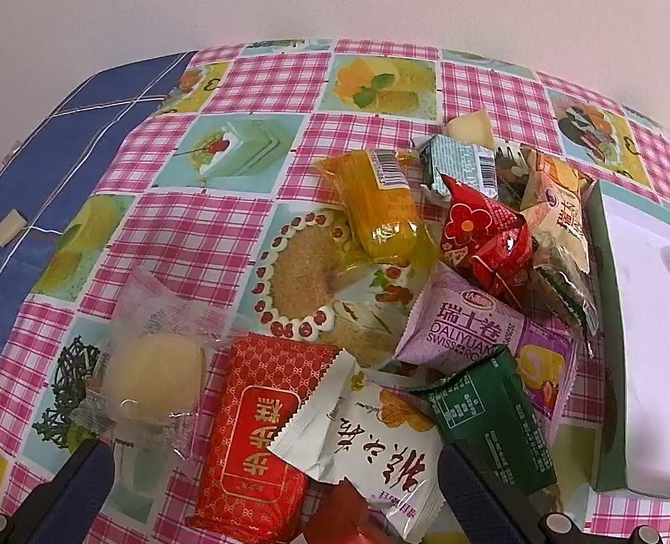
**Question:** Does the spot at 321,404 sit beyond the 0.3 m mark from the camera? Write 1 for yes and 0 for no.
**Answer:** 0

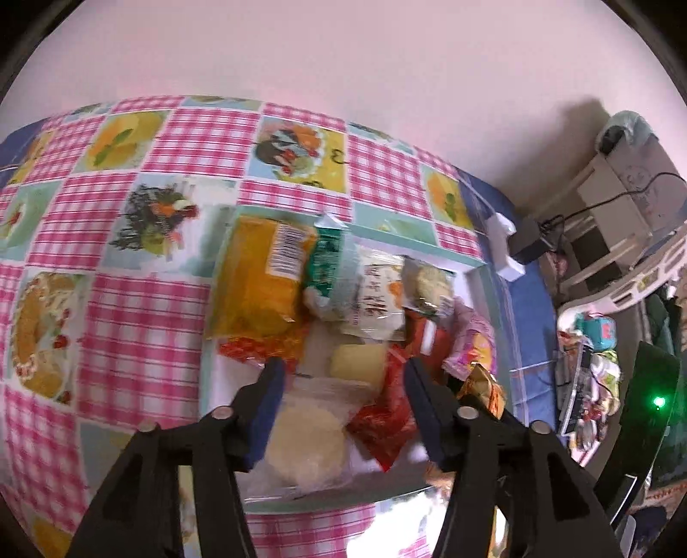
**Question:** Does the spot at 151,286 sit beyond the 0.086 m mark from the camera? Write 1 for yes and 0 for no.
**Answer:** 1

